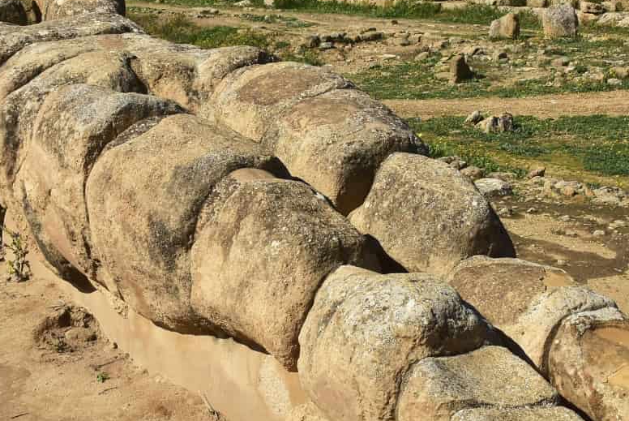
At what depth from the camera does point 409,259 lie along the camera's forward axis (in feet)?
18.6

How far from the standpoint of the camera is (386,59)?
61.0ft

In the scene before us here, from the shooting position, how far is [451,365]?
4514 millimetres

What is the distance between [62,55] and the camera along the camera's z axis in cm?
723

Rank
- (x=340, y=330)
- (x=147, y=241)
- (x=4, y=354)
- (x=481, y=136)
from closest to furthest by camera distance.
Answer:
1. (x=340, y=330)
2. (x=147, y=241)
3. (x=4, y=354)
4. (x=481, y=136)

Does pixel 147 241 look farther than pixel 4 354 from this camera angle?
No

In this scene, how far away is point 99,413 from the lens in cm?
632

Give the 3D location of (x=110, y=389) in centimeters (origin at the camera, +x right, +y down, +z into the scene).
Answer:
(-124, 109, 656)

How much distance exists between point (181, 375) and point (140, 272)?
0.94m

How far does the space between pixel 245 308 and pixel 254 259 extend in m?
0.25

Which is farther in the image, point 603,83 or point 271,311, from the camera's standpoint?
point 603,83

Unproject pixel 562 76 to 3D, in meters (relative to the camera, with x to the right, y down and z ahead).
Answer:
(3.75, -2.03, 16.47)

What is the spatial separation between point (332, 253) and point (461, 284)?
30.2 inches

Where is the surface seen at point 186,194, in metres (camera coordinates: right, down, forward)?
(-0.65, -0.08, 5.48)

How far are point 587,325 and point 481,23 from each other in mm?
17365

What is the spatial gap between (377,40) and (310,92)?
13629mm

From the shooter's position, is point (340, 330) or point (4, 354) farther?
point (4, 354)

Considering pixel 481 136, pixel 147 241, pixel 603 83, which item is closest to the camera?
pixel 147 241

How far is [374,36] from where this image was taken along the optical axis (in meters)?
20.0

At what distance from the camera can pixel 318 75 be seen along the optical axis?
21.9 ft

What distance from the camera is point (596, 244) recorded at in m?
9.11

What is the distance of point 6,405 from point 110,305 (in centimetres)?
95

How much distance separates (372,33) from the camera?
20.1 meters
